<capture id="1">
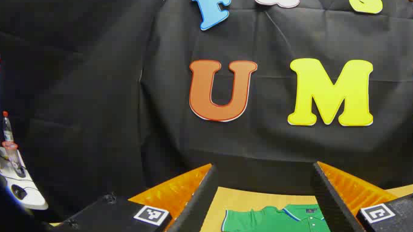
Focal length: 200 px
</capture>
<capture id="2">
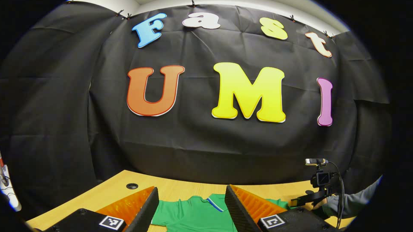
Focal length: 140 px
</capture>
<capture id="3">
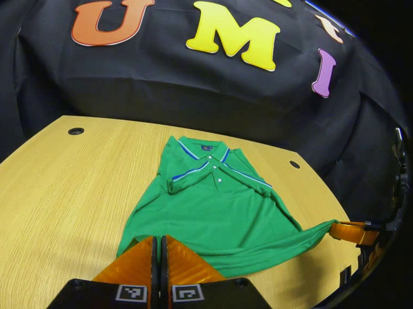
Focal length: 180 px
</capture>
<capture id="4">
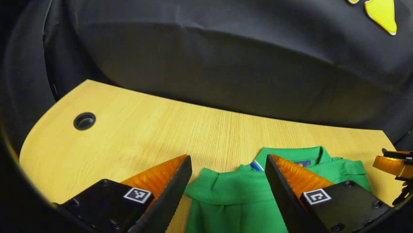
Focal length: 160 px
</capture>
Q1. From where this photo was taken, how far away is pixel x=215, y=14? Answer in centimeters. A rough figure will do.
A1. 19 centimeters

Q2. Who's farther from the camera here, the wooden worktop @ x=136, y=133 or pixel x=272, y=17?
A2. the wooden worktop @ x=136, y=133

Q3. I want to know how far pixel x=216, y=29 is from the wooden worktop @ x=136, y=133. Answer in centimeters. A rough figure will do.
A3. 23 centimeters

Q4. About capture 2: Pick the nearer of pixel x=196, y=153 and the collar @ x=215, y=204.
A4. the collar @ x=215, y=204

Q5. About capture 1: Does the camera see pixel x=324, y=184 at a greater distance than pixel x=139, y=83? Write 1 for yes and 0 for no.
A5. 0

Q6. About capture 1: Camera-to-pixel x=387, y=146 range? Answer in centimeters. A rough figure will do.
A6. 47 centimeters

